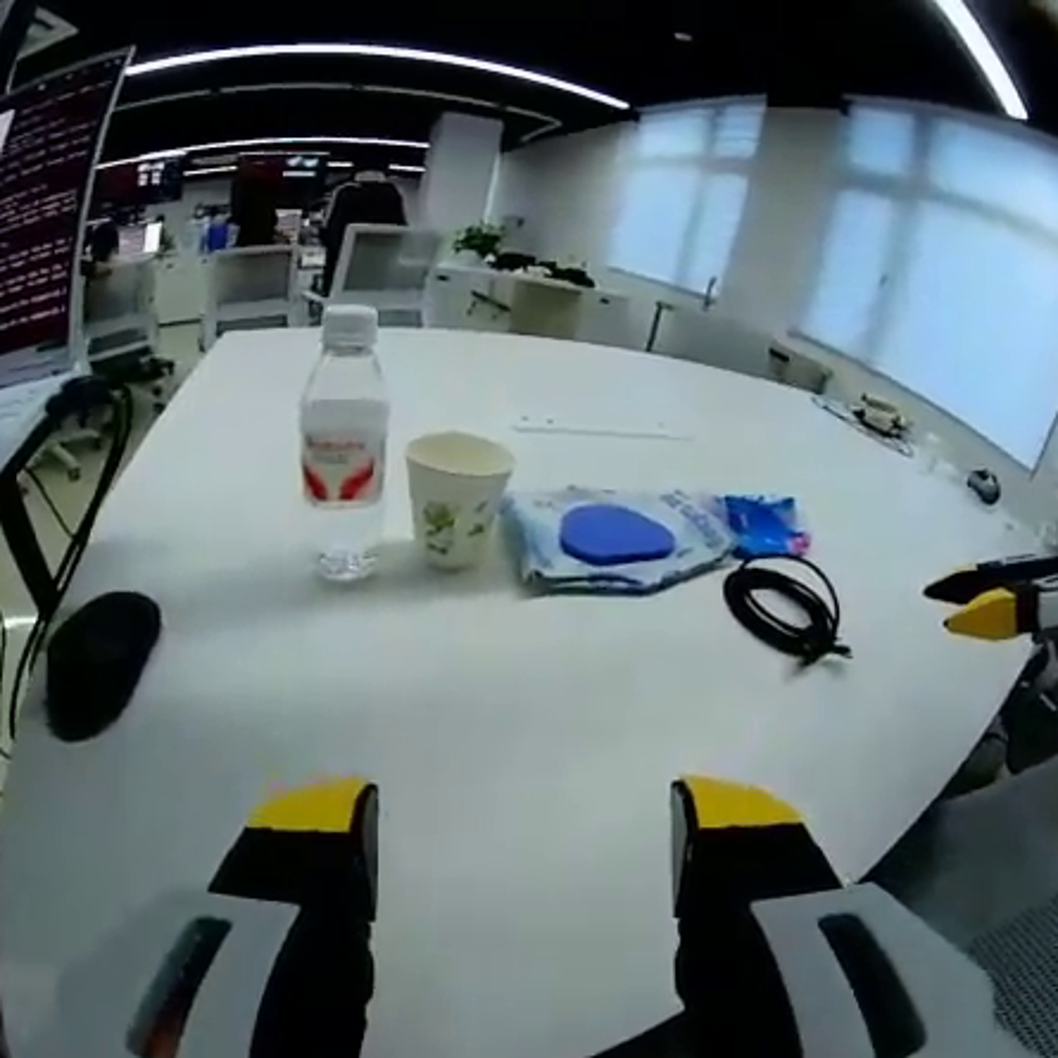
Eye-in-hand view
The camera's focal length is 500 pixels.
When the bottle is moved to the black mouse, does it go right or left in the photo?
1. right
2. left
2
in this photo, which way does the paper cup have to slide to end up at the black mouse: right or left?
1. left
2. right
1
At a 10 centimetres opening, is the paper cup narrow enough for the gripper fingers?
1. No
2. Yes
2
